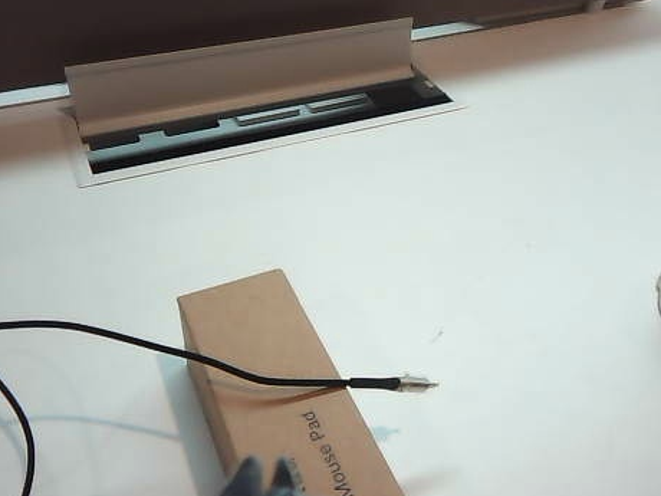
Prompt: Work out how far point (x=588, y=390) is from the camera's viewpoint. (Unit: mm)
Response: 431 mm

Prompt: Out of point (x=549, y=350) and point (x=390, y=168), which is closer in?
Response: point (x=549, y=350)

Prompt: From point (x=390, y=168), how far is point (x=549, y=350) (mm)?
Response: 226 mm

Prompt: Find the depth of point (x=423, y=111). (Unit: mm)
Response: 676 mm

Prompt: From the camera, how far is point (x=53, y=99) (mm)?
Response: 658 mm

